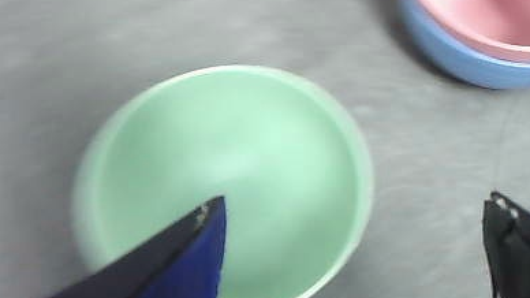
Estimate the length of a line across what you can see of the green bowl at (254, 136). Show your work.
Real size ≈ 15.4 cm
Edges: (103, 126), (351, 251)
Size in the image = √((351 - 103)² + (251 - 126)²) = 278 px
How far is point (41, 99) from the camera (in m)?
0.437
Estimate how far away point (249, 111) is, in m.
0.388
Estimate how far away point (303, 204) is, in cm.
38.2
